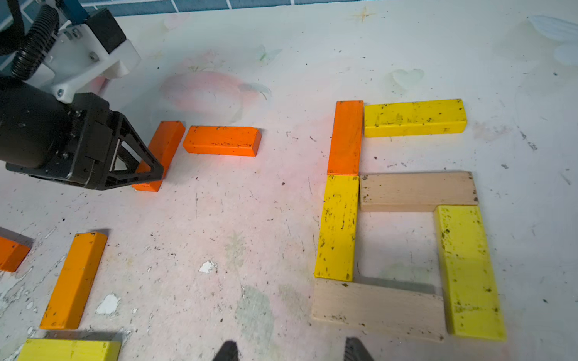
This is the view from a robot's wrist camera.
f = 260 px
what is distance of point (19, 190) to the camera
I'd say 35.0 cm.
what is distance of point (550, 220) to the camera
I'd say 20.5 cm.
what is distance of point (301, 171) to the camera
I'd say 27.2 cm.
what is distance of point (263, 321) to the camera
I'd say 20.4 cm.
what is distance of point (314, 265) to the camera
I'd say 22.0 cm.
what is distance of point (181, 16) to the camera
I'd say 50.4 cm.
